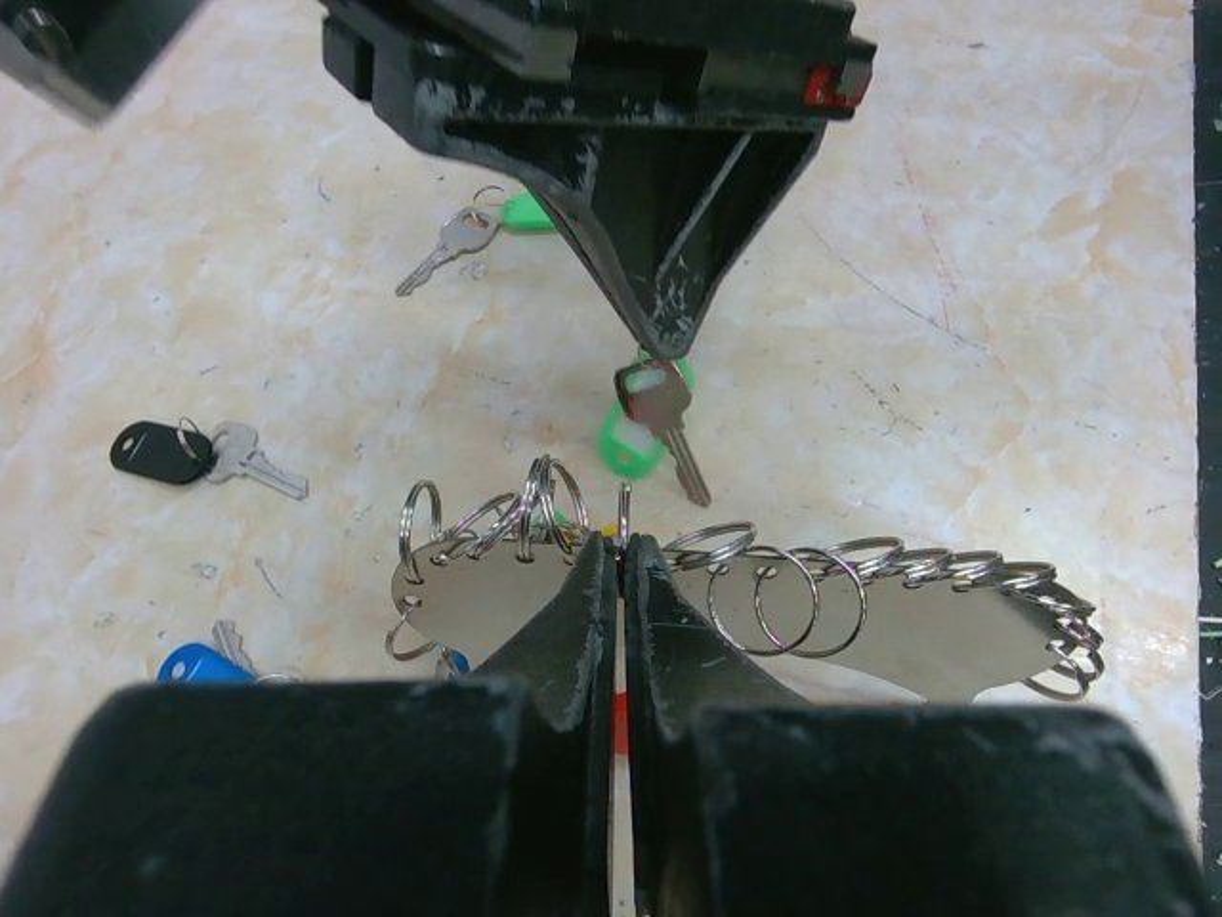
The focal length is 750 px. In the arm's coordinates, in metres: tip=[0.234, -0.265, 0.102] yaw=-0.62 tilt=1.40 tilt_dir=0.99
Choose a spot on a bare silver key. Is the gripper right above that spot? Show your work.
Bare silver key: pixel (472, 228)
Spot straight below the gripper: (687, 667)
Gap right in the picture ≈ -0.086 m
Gap up in the picture ≈ 0.189 m
Picture right, in the arm's axes = (cos(yaw), sin(yaw)) = (cos(-0.62), sin(-0.62)) = (0.814, -0.581)
Picture up, in the arm's axes = (-sin(yaw), cos(yaw)) = (0.581, 0.814)
Move = gap right × picture right + gap up × picture up = -0.086 × (0.814, -0.581) + 0.189 × (0.581, 0.814) = (0.040, 0.204) m
Target = tip + move = (0.234, -0.265) + (0.040, 0.204) = (0.274, -0.061) m
Distance to move = √(0.040² + 0.204²) = 0.208 m
Lined up (within 0.02 m)? 0.208 ≥ 0.02, so no
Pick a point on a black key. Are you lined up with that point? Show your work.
Black key: pixel (163, 453)
Spot straight below the gripper: (687, 667)
Gap right in the picture ≈ -0.197 m
Gap up in the picture ≈ 0.084 m
Picture right, in the arm's axes = (cos(yaw), sin(yaw)) = (cos(-0.62), sin(-0.62)) = (0.814, -0.581)
Picture up, in the arm's axes = (-sin(yaw), cos(yaw)) = (0.581, 0.814)
Move = gap right × picture right + gap up × picture up = -0.197 × (0.814, -0.581) + 0.084 × (0.581, 0.814) = (-0.112, 0.183) m
Target = tip + move = (0.234, -0.265) + (-0.112, 0.183) = (0.122, -0.082) m
Distance to move = √((-0.112)² + 0.183²) = 0.215 m
Lined up (within 0.02 m)? 0.215 ≥ 0.02, so no
